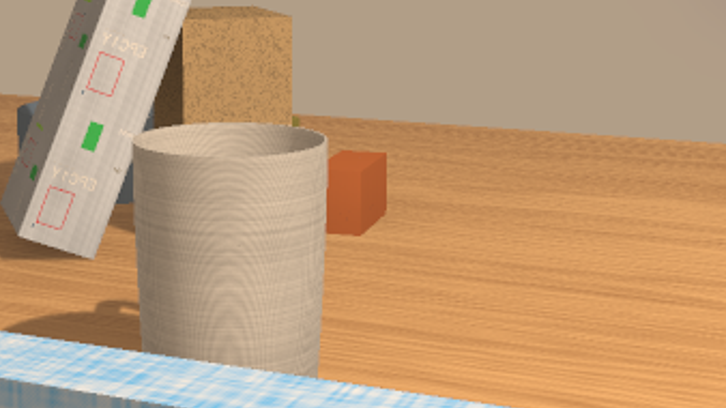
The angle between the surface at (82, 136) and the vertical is 0 degrees.
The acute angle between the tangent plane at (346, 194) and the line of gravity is 0 degrees.
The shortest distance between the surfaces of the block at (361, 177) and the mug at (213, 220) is 19.0 centimeters.
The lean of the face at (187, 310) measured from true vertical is 3 degrees.
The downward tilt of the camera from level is 13 degrees.
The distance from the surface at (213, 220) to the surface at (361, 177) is 30.7 centimeters.
